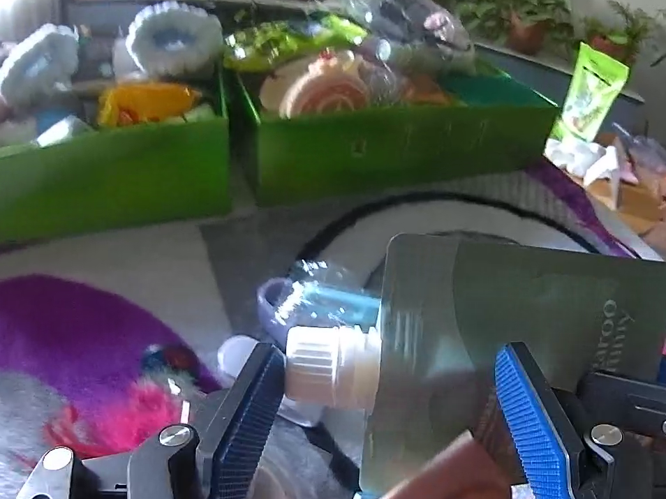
the white cap located at x=331, y=365 width (real) (cm) = 3
